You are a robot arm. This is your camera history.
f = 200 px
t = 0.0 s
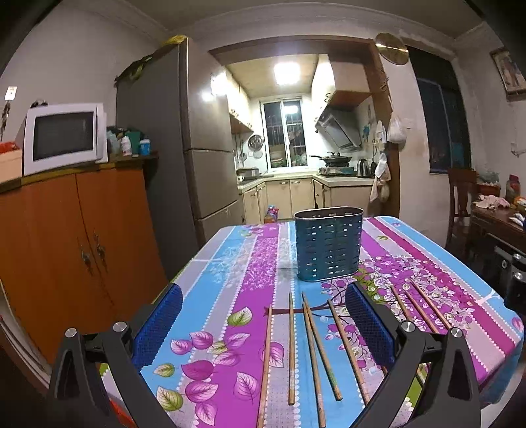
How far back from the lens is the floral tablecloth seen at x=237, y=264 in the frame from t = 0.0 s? 21.3 in
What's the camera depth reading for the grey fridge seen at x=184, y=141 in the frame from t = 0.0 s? 34.9 in
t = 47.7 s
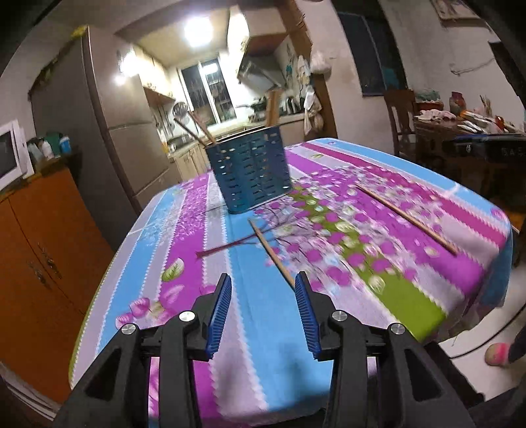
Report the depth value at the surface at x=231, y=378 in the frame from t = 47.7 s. 5.5 in
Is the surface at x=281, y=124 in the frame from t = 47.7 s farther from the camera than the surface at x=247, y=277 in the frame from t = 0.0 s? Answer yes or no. yes
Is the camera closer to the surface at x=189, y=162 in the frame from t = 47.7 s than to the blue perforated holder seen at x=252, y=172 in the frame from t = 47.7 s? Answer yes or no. no
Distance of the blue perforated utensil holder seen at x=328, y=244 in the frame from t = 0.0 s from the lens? 15.4 in
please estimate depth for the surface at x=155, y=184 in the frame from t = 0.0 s 38.6 in
